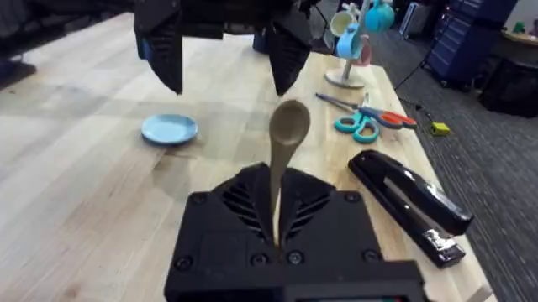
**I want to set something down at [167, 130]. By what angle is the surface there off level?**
Approximately 2°.

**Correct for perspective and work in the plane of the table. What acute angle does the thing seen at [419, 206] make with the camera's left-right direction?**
Approximately 60°.

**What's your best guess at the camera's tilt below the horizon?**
Approximately 36°.

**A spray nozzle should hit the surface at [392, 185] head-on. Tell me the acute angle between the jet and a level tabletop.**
Approximately 14°.

